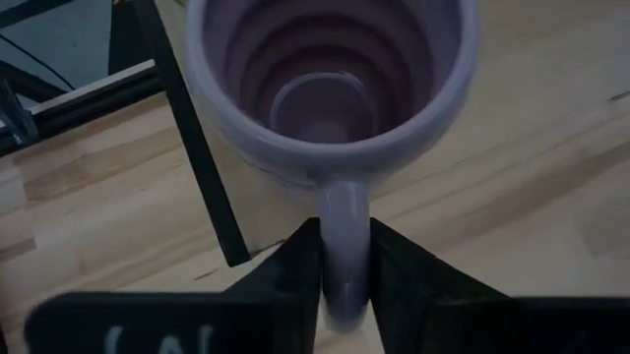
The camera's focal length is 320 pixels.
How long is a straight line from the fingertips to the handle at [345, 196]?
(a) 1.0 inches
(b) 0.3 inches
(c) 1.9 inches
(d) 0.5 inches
a
